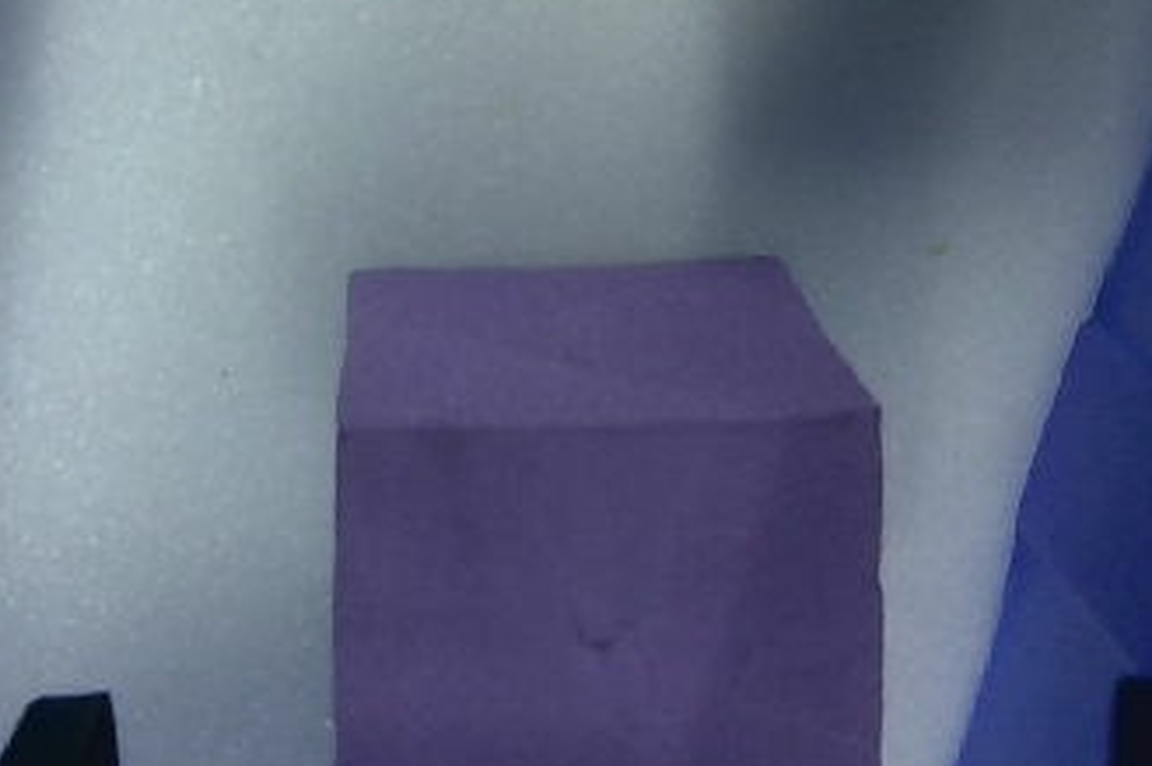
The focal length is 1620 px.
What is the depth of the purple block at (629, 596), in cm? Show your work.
Actual span ~ 5.7 cm
Edge pixels: (334, 596), (880, 596)
Span in the image = 880 - 334 = 546 px
Distance from the camera = focal length * actual span / span in the image = 1620 * 5.7 / 546 = 16.9 cm
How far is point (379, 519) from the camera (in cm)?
16.8
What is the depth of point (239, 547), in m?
0.234
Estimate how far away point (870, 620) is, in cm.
16.9
